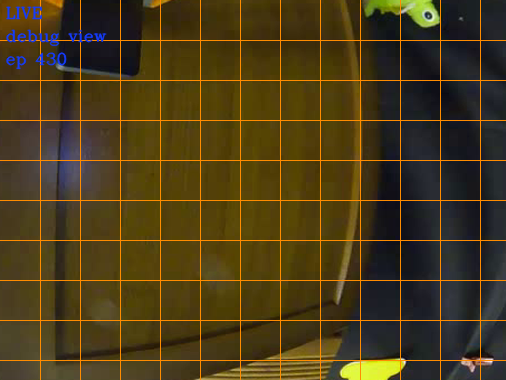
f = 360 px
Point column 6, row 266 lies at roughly 12 centimeters from the camera.
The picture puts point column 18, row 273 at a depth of 12 centimeters.
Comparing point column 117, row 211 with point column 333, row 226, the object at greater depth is point column 333, row 226.
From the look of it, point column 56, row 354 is 14 centimeters from the camera.
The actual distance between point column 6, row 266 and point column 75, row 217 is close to 4 centimeters.
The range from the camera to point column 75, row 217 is 14 centimeters.
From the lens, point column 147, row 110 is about 15 centimeters away.
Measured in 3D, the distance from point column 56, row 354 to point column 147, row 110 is 14 centimeters.
